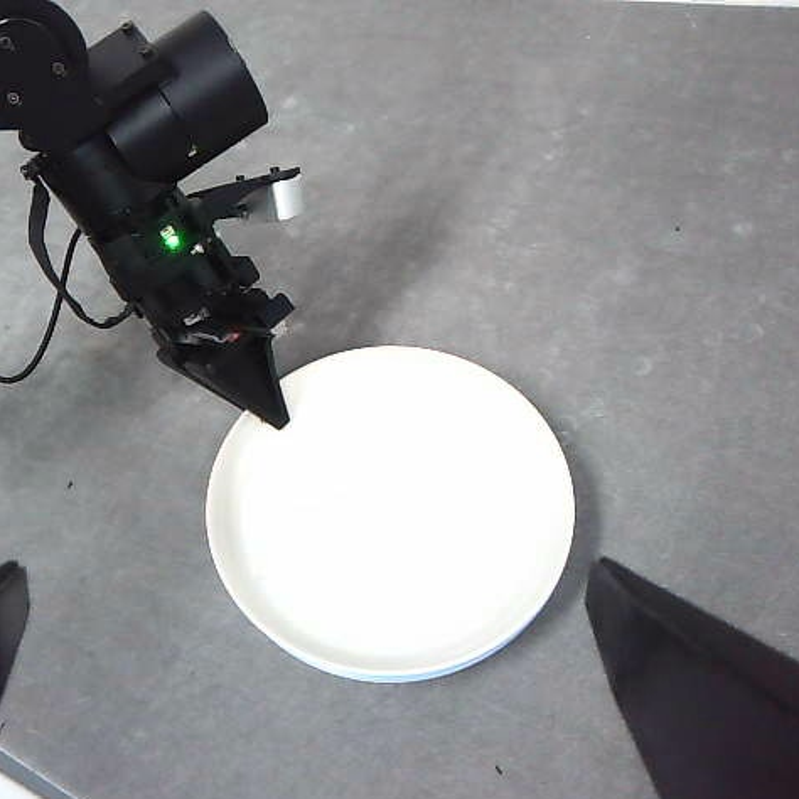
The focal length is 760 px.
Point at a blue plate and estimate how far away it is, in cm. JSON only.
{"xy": [430, 670], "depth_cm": 38.4}
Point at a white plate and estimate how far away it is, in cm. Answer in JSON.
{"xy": [395, 506], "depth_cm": 45.6}
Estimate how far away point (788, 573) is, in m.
0.392
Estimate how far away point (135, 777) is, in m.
0.405
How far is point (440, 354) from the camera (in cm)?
48.8
